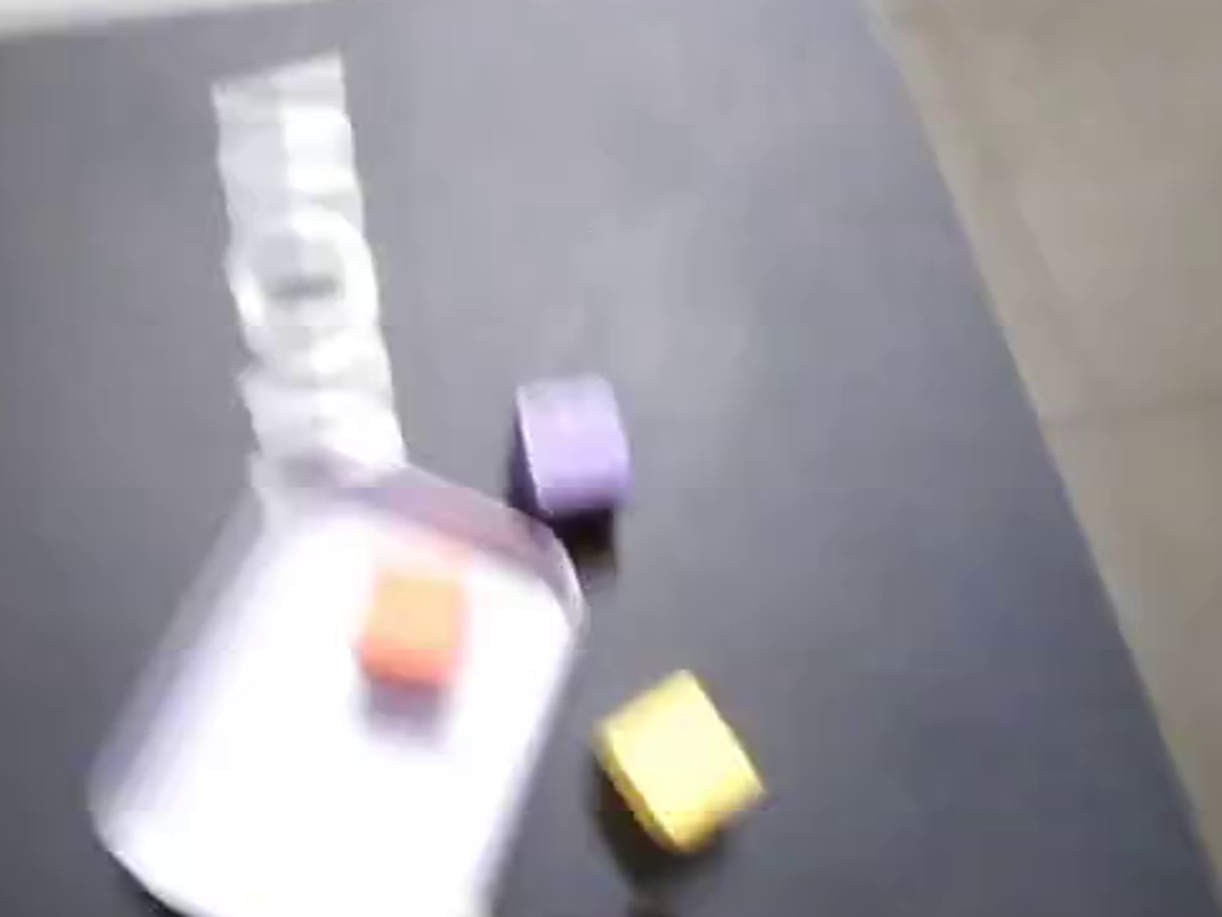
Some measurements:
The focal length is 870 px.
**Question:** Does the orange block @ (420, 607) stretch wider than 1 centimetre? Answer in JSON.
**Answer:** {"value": true}

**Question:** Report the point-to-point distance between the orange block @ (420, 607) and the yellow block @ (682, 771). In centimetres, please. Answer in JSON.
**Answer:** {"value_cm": 7.2}

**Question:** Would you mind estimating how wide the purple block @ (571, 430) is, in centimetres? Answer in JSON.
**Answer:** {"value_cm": 2.7}

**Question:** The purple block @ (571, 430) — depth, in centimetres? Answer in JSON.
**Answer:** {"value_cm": 22.8}

